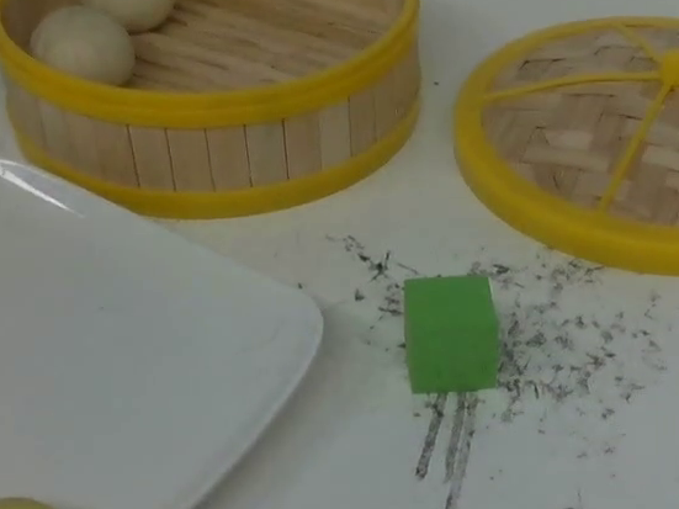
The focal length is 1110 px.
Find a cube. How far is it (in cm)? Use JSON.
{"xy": [452, 321], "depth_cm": 44.1}
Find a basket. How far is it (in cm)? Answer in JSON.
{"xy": [260, 114], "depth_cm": 51.3}
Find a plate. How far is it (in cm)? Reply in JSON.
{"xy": [3, 345], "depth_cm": 47.0}
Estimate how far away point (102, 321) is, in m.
0.48
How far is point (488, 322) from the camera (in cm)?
44.0
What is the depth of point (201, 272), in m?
0.49
